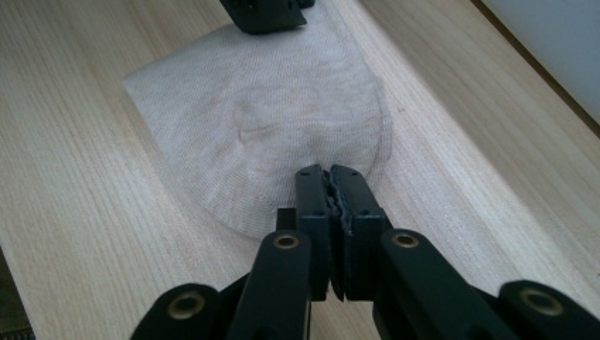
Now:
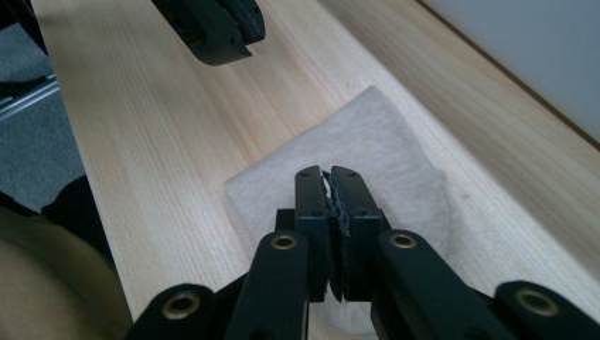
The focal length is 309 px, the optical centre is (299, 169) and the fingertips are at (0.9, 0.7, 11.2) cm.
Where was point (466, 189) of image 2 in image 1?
[402, 101]
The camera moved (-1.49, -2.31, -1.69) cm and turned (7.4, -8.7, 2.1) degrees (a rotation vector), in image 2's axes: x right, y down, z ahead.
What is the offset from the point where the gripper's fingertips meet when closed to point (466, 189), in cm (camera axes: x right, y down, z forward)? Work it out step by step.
In image 1: (402, 101)
Lens distortion: small
Without the rotation = (402, 101) rotated by (-7.4, 8.7, -2.1) degrees = (452, 134)
Parallax in y = 134 − 189 = -55 px
Pixels from centre = 134 − 169 = -35 px
Depth = (focal length × move down − pixels from centre × move ahead) / parallax = (309 × (-2.31) − (-35) × (-1.69)) / (-55) = (-713.79 − 59.15) / (-55) = -772.94 / (-55) = 14.1 cm
Right of the camera = (x − centre x) × depth / focal length = (466 − 299) × 14.1 / 309 = 7.6 cm
Down from the camera = (y − centre y) × depth / focal length = (189 − 169) × 14.1 / 309 = 0.9 cm
Offset = (right, down, depth) − fingertips = (7.6, 0.9, 14.1) − (0.9, 0.7, 11.2) = (6.7, 0.2, 2.9) cm
Would closing now pinch that exact spot? no
